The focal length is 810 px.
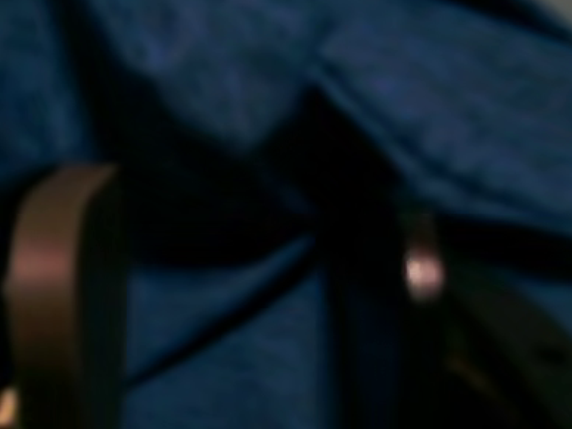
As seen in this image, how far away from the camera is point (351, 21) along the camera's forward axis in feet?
0.351

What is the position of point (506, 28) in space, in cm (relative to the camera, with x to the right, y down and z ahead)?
(2.9, -2.4, 11.3)

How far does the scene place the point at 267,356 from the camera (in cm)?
10.2

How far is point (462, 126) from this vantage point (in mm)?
101

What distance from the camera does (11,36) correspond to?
103 mm

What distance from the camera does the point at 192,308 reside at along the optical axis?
10.1 centimetres

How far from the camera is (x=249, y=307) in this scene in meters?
0.103

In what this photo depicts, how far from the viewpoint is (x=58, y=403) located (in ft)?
0.268

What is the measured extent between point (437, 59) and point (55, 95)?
4.8cm

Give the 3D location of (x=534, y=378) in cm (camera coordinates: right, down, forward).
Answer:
(2.2, 1.5, 7.5)

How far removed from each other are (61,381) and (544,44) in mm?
75

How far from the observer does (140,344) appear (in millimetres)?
99

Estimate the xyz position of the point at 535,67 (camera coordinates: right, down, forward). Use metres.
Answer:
(0.031, -0.018, 0.107)

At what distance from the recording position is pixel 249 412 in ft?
0.327
